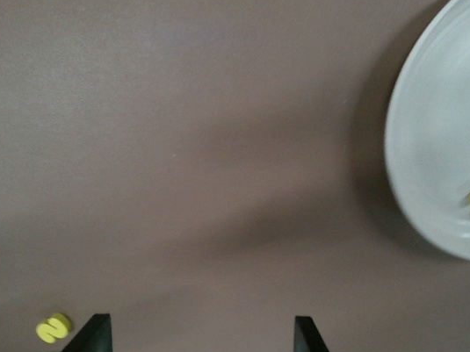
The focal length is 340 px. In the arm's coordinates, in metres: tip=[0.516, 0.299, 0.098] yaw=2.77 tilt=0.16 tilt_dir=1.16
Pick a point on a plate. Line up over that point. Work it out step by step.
Plate: pixel (445, 143)
Where the gripper would land: (213, 242)
Gap right in the picture ≈ 0.166 m
Gap up in the picture ≈ 0.076 m
Picture right, in the arm's axes = (cos(yaw), sin(yaw)) = (cos(2.77), sin(2.77)) = (-0.932, 0.363)
Picture up, in the arm's axes = (-sin(yaw), cos(yaw)) = (-0.363, -0.932)
Move = gap right × picture right + gap up × picture up = 0.166 × (-0.932, 0.363) + 0.076 × (-0.363, -0.932) = (-0.182, -0.011) m
Goal = tip + move = (0.516, 0.299) + (-0.182, -0.011) = (0.334, 0.288) m
Length of the move = √((-0.182)² + (-0.011)²) = 0.182 m
Lined up to begin with (within 0.02 m)? 0.182 ≥ 0.02, so no
